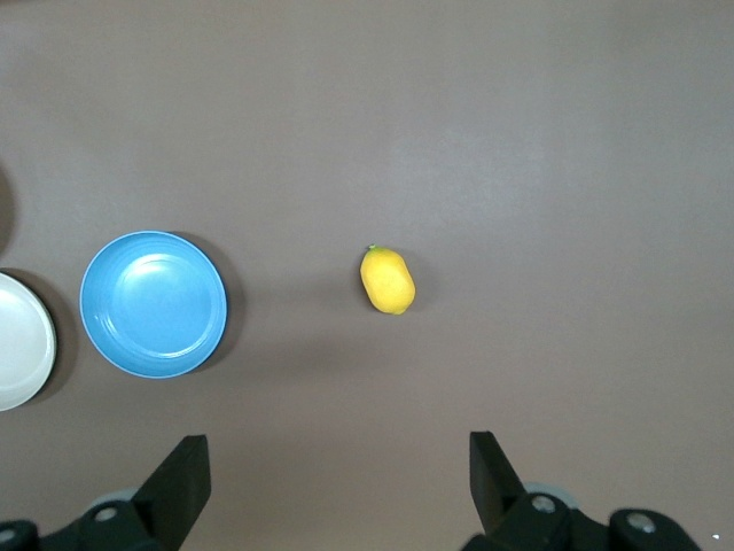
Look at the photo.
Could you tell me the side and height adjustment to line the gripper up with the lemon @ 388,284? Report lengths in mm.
right: 36 millimetres, up: 9 millimetres
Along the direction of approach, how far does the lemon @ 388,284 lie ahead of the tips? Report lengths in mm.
368 millimetres
